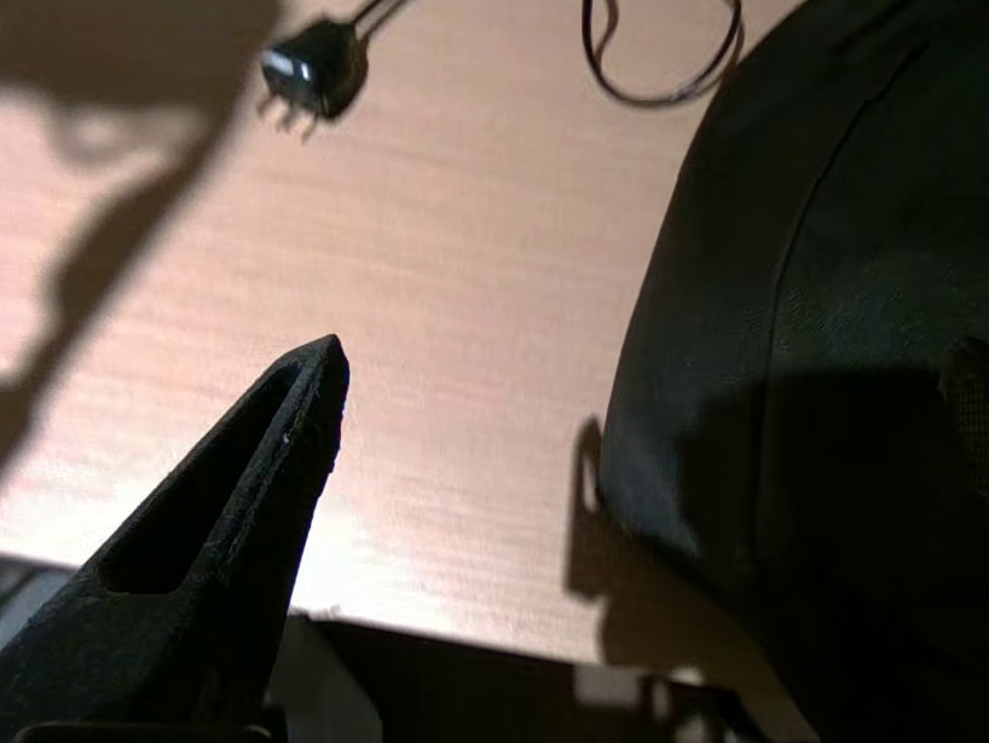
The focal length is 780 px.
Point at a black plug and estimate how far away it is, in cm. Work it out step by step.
Location: (316, 62)
Opposite edges: (260, 108), (363, 45)
Span in the image = √((363 - 260)² + (108 - 45)²) = 121 px
Physical span ≈ 5.1 cm
Distance from the camera = focal length · physical span / span in the image = 780 · 5.1 / 121 = 32.9 cm
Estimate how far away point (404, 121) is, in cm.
33.2
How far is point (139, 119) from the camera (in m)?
0.32
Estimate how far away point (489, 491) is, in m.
0.29
